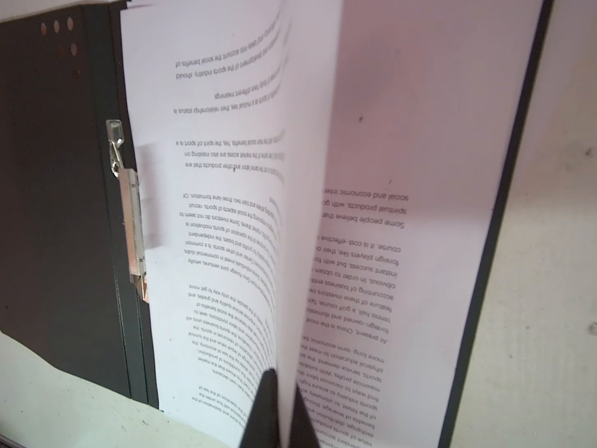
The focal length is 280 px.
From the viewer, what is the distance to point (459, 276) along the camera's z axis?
0.476 ft

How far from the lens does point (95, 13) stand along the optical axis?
0.179 metres

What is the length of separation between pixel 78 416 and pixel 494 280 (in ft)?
1.403

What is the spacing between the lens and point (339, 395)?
18.0cm

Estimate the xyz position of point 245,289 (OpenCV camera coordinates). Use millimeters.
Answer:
(-38, 42, 186)

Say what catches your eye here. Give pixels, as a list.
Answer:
- top sheet (313,194)

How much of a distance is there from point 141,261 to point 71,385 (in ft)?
0.698

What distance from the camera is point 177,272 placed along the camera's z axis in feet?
0.662

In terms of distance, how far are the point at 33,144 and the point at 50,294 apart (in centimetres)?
14.2

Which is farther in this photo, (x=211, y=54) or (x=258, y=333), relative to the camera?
(x=258, y=333)

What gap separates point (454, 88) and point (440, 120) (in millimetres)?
13

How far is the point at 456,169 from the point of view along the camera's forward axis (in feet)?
0.447

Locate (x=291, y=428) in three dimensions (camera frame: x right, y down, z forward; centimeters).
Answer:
(-0.2, 4.6, 6.6)

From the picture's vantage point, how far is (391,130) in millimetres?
141

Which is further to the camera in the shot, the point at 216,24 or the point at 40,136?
the point at 40,136

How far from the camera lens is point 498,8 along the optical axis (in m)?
0.120

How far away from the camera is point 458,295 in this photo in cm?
14.7

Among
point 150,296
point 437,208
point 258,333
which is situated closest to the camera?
point 437,208
